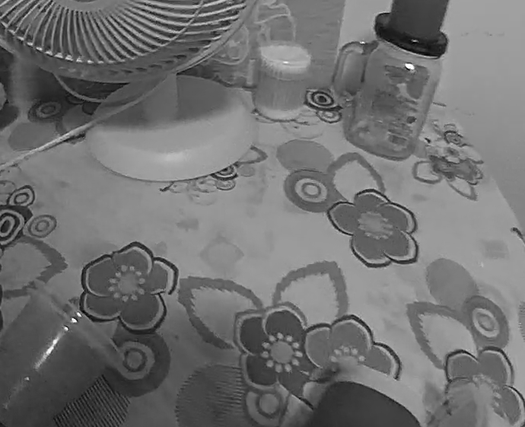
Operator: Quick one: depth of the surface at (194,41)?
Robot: 31.6 cm
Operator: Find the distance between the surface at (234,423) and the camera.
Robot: 27.8 cm
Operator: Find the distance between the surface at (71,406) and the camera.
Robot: 27.0 cm
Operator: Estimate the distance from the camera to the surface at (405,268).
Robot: 38.6 cm
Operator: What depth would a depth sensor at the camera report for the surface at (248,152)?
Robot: 46.8 cm
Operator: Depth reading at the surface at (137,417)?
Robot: 27.2 cm
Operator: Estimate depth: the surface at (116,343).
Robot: 30.7 cm
